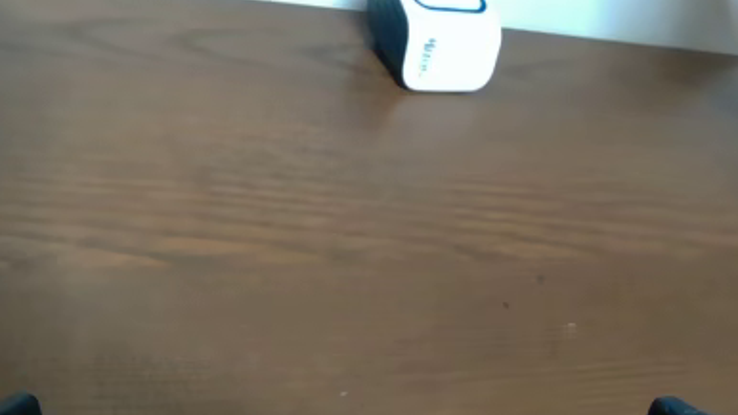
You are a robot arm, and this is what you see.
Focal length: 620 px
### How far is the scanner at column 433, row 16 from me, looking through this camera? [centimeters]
48.2

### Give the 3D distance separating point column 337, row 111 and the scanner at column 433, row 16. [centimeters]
10.7

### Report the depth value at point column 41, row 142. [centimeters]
35.2

